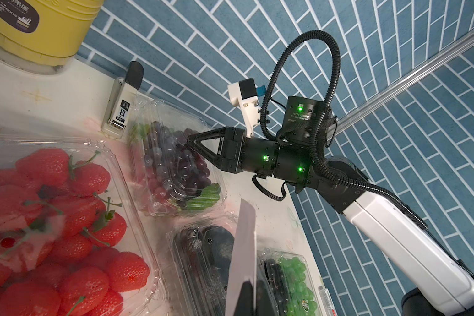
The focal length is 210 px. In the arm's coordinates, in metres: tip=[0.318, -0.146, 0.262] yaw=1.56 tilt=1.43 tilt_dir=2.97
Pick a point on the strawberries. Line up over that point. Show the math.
Strawberries: at (56, 222)
Going straight down, the gripper lands: below the image
Offset right in the image ≈ -0.072 m
Offset up in the image ≈ 0.081 m
Image right, in the arm's axes = (cos(yaw), sin(yaw)) = (cos(1.56), sin(1.56)) = (0.011, 1.000)
Image up, in the arm's axes = (-sin(yaw), cos(yaw)) = (-1.000, 0.011)
Move = offset right × image right + offset up × image up = -0.072 × (0.011, 1.000) + 0.081 × (-1.000, 0.011) = (-0.082, -0.071) m
Goal = tip + move = (0.318, -0.146) + (-0.082, -0.071) = (0.236, -0.217) m
Length of the move = √((-0.082)² + (-0.071)²) = 0.108 m
Lined up before the move (within 0.02 m)? 0.108 ≥ 0.02, so no
